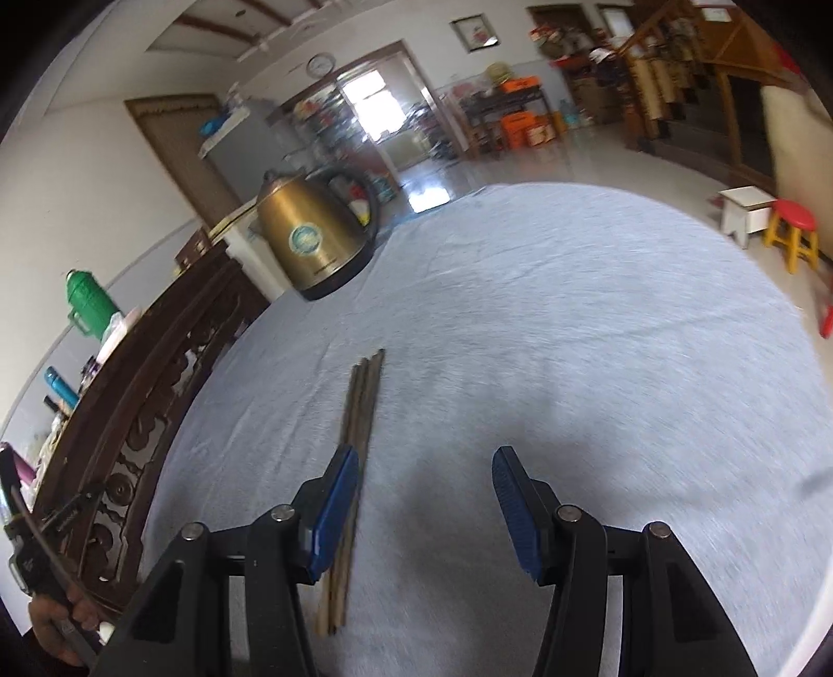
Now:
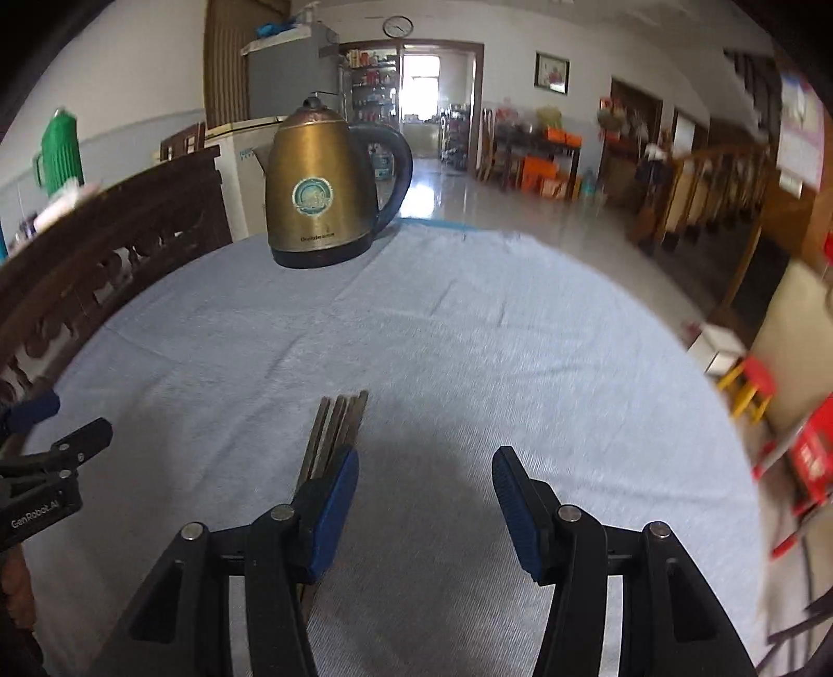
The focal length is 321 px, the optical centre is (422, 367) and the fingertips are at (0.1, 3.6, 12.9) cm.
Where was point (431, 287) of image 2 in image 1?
[422, 261]
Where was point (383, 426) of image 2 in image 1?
[400, 366]
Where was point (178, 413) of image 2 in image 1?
[258, 427]
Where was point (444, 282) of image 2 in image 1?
[431, 252]
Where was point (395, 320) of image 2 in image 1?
[397, 295]
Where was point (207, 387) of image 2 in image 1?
[276, 400]
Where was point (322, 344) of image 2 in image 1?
[349, 335]
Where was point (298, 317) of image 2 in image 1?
[328, 326]
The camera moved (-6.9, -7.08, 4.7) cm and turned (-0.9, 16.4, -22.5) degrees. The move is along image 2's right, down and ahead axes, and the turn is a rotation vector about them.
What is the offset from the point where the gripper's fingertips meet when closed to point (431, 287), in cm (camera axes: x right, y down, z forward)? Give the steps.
In image 1: (422, 261)
Lens distortion: small
With the camera's turn undone = (422, 261) rotated by (0.9, -16.4, 22.5) degrees = (374, 243)
Parallax in x = 374 − 431 = -57 px
Pixels from centre = 374 − 422 = -48 px
Depth = (focal length × move right − pixels from centre × move ahead) / parallax = (321 × (-6.9) − (-48) × 4.7) / (-57) = (-2214.9 − (-225.6)) / (-57) = -1989.3 / (-57) = 34.9 cm
Right of the camera ≈ 1.0 cm
Down from the camera ≈ -8.9 cm
Offset = (right, down, depth) − fingertips = (1.0, -8.9, 34.9) − (0.1, 3.6, 12.9) = (0.9, -12.5, 22.0) cm
Between the fingers? no
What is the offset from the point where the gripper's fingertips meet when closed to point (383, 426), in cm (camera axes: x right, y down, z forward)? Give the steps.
In image 1: (400, 366)
Lens distortion: small
With the camera's turn undone = (400, 366) rotated by (0.9, -16.4, 22.5) degrees = (309, 333)
Parallax in y = 333 − 426 = -93 px
Pixels from centre = 333 − 367 = -34 px
Depth = (focal length × move down − pixels from centre × move ahead) / parallax = (321 × (-7.08) − (-34) × 4.7) / (-93) = (-2272.68 − (-159.8)) / (-93) = -2112.88 / (-93) = 22.7 cm
Right of the camera = (x − centre x) × depth / focal length = (383 − 422) × 22.7 / 321 = -2.8 cm
Down from the camera = (y − centre y) × depth / focal length = (426 − 367) × 22.7 / 321 = 4.2 cm
Offset = (right, down, depth) − fingertips = (-2.8, 4.2, 22.7) − (0.1, 3.6, 12.9) = (-2.9, 0.6, 9.8) cm
Between the fingers? no
